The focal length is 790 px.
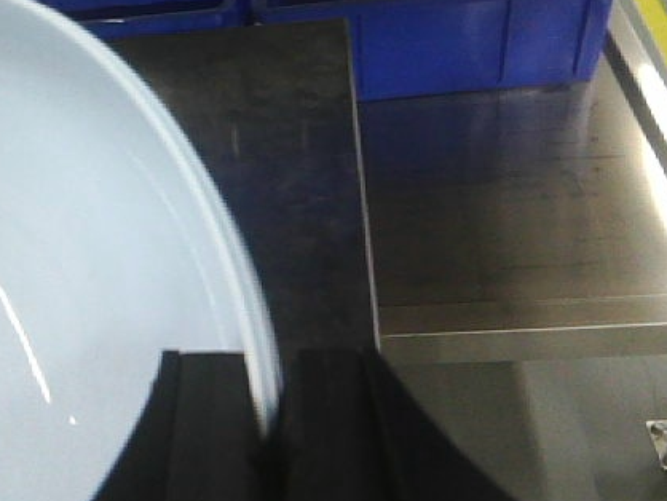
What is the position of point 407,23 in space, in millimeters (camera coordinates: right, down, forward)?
(97, -298, 1042)

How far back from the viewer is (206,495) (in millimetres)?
86

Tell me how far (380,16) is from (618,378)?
2.204 feet

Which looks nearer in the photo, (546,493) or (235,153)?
(235,153)

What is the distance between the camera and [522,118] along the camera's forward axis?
111.1cm

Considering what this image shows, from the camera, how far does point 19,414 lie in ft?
0.542

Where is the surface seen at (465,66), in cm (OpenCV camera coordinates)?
(18.2, -25.5, 111.0)

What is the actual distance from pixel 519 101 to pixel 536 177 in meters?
0.159

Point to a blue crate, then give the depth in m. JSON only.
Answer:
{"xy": [476, 11], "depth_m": 1.039}

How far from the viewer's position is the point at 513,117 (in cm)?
111.5

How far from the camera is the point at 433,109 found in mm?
1144

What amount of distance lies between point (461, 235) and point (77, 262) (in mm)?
838

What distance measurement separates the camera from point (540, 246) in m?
0.952

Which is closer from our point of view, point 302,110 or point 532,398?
point 302,110

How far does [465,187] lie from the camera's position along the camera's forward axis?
103.3 centimetres

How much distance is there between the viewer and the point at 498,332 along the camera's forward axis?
2.815 feet

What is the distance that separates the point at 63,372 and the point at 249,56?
392 mm

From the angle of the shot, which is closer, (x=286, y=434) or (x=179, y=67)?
(x=286, y=434)
